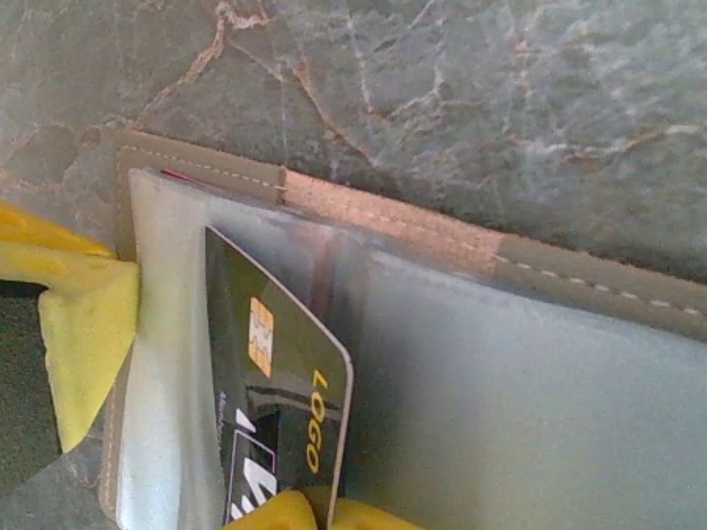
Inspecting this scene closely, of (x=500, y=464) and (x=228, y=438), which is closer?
(x=500, y=464)

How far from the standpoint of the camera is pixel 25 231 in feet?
0.43

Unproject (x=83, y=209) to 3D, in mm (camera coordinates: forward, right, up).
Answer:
(162, -73, 15)

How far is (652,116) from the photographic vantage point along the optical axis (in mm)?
71

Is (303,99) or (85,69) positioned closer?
(303,99)

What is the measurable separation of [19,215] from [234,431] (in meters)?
0.07

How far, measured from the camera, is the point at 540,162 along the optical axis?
0.08 metres

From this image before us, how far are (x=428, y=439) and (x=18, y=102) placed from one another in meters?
0.16

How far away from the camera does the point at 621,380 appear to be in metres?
0.07

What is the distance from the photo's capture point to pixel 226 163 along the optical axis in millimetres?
120

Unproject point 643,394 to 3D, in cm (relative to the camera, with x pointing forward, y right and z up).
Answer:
(7.3, 3.4, -1.5)

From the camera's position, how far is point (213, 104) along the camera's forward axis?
120 mm

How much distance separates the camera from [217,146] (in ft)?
0.40

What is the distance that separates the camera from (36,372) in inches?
4.13

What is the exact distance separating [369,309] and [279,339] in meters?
0.01

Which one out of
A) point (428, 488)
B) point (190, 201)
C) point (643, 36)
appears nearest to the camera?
point (643, 36)

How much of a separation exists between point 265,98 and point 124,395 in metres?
0.09

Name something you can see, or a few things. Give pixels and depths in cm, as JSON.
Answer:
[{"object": "dark credit card", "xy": [279, 383], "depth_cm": 9.3}]
